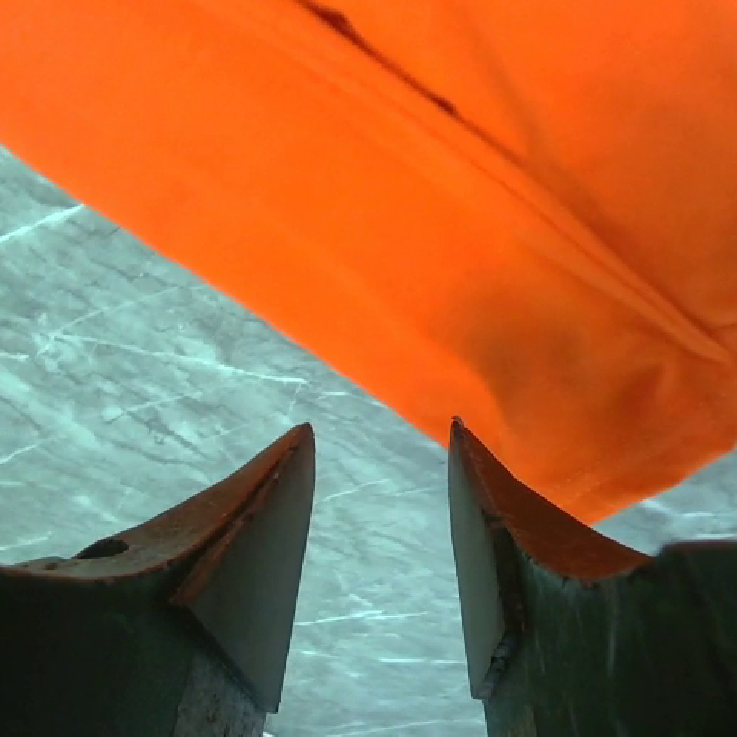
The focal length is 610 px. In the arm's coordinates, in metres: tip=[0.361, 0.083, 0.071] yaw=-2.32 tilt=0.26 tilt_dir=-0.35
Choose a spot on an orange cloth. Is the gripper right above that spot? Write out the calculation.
Orange cloth: at (544, 218)
Spot straight below the gripper: (404, 319)
Error right in the image ≈ 0.040 m
Error up in the image ≈ 0.037 m
Image right, in the arm's axes = (cos(yaw), sin(yaw)) = (cos(-2.32), sin(-2.32)) = (-0.681, -0.732)
Image up, in the arm's axes = (-sin(yaw), cos(yaw)) = (0.732, -0.681)
Move = error right × image right + error up × image up = 0.040 × (-0.681, -0.732) + 0.037 × (0.732, -0.681) = (0.000, -0.054) m
Goal = tip + move = (0.361, 0.083) + (0.000, -0.054) = (0.361, 0.029) m
Distance to move = √(0.000² + (-0.054)²) = 0.054 m
Lined up (within 0.02 m)? 0.054 ≥ 0.02, so no
